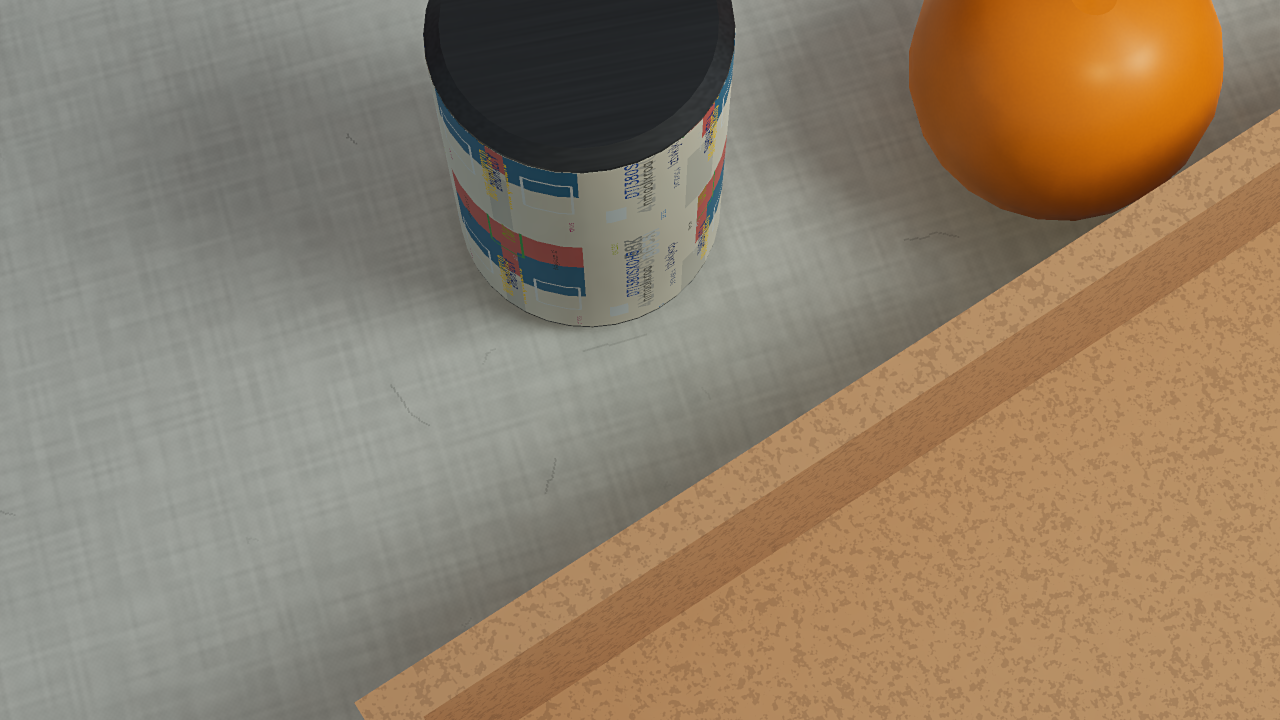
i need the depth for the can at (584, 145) 45.7 centimeters or so.
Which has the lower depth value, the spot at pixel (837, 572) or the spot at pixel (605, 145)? It's the spot at pixel (605, 145).
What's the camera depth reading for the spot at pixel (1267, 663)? Estimated at 52.4 centimeters.
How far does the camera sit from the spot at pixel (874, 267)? Looks like 56.5 centimeters.
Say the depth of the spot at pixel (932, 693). I'd estimate 52.1 centimeters.
